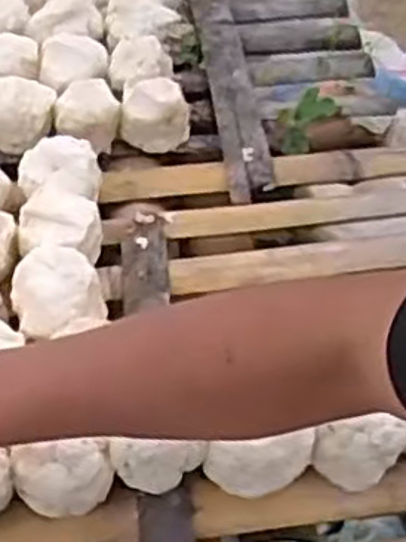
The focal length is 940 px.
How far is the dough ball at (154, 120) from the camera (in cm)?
91.2
